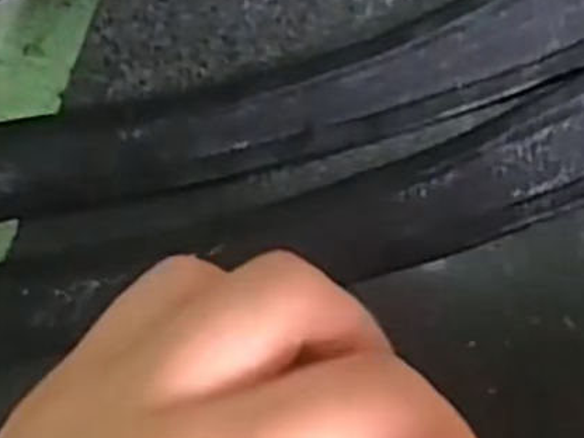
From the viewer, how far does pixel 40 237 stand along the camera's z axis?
0.216 metres

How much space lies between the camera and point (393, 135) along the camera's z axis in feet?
0.688

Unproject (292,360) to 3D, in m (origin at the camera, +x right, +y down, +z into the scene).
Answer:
(0.000, 0.025, 0.169)

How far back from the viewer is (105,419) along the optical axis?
0.524 ft

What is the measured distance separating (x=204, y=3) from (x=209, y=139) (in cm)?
3.3

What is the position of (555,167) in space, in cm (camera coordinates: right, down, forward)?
(5.6, -1.1, 20.2)

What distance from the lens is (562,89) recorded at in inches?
8.07

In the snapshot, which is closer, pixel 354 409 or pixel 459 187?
pixel 354 409

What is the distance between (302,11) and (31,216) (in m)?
0.076

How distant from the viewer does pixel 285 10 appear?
8.58 inches

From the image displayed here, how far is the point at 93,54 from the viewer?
221 millimetres

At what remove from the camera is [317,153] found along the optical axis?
212mm

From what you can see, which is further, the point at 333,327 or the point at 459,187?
the point at 459,187

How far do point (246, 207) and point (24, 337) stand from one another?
56mm

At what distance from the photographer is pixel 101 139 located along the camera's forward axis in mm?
217

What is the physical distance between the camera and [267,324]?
0.548ft

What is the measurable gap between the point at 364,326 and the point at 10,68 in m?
0.127

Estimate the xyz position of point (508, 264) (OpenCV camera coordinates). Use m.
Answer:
(0.047, 0.010, 0.203)

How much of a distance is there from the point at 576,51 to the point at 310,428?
0.103 m
